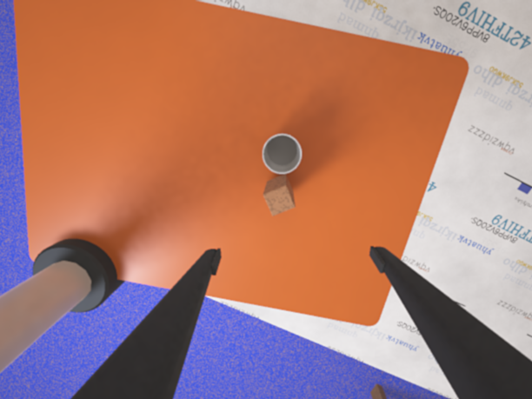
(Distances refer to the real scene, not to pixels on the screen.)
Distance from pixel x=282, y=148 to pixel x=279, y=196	6.8 cm
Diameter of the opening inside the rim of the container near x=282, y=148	3.2 cm
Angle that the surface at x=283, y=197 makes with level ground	0 deg
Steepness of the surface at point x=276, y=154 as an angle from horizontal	0 deg
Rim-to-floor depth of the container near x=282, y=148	4.2 cm
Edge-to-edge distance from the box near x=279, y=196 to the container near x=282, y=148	0.8 cm
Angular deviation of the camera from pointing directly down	15 deg
